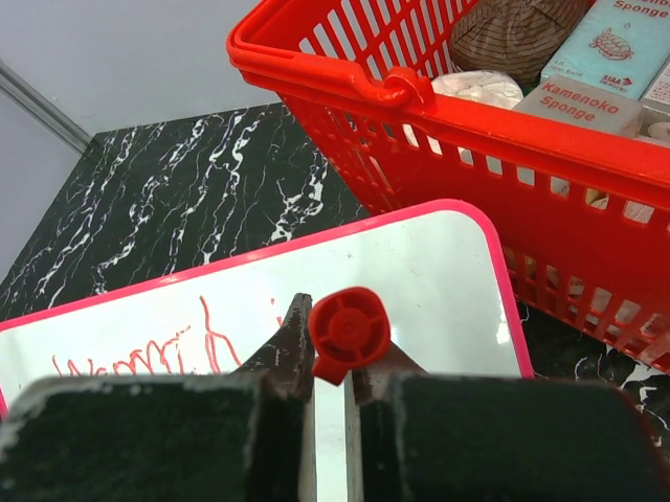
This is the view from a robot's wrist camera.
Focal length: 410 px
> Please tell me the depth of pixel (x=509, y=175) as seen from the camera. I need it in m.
0.195 m
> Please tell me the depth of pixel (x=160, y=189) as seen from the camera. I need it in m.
0.621 m
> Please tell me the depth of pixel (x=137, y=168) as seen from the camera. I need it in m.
0.675 m
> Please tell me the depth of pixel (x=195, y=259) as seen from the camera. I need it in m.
0.520 m
